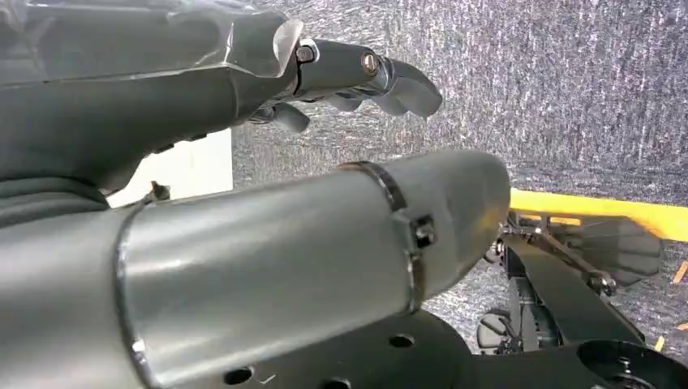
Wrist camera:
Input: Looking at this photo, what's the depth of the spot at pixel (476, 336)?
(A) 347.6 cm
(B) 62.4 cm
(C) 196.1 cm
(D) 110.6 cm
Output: (B)
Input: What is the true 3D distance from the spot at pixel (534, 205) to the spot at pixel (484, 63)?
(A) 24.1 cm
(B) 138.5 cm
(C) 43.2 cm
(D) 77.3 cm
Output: (A)
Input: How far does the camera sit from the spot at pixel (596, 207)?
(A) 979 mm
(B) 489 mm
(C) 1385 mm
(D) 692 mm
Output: (B)
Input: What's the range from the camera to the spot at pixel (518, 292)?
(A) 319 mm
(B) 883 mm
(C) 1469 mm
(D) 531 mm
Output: (A)
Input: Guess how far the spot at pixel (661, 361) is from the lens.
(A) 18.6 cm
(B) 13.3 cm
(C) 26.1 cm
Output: (A)
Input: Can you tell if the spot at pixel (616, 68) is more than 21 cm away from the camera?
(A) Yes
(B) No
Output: (A)
